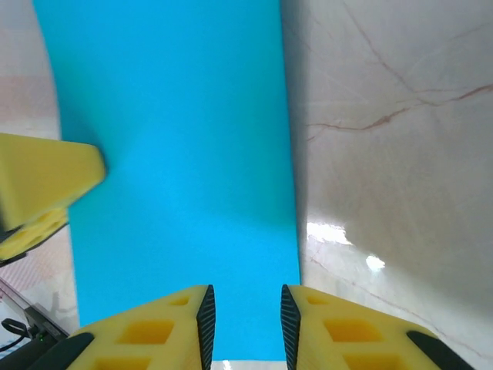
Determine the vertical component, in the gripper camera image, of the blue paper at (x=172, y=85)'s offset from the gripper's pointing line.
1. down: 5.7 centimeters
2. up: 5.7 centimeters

2

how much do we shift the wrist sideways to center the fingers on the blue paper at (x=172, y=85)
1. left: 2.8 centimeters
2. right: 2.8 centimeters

1

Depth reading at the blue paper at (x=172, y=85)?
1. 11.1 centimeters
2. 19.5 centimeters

1

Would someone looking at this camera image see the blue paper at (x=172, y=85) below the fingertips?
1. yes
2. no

2

